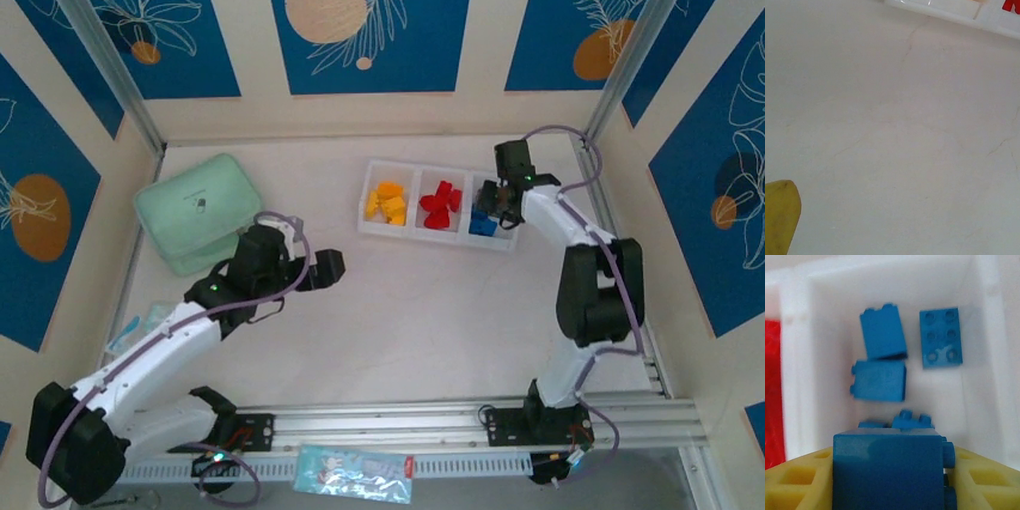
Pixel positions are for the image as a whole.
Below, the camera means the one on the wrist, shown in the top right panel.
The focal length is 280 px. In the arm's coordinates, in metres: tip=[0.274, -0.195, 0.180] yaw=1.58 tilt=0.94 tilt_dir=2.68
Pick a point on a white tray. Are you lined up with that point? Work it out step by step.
White tray: pixel (940, 6)
Where the gripper would land if lowered straight down: (833, 194)
Error right in the image ≈ 0.081 m
Error up in the image ≈ 0.184 m
Image right, in the arm's axes = (cos(yaw), sin(yaw)) = (cos(1.58), sin(1.58)) = (-0.009, 1.000)
Image up, in the arm's axes = (-sin(yaw), cos(yaw)) = (-1.000, -0.009)
Move = error right · image right + error up · image up = 0.081 · (-0.009, 1.000) + 0.184 · (-1.000, -0.009) = (-0.185, 0.079) m
Target = tip + move = (0.274, -0.195) + (-0.185, 0.079) = (0.089, -0.116) m
Distance to move = √((-0.185)² + 0.079²) = 0.201 m
Lined up (within 0.02 m)? 0.201 ≥ 0.02, so no
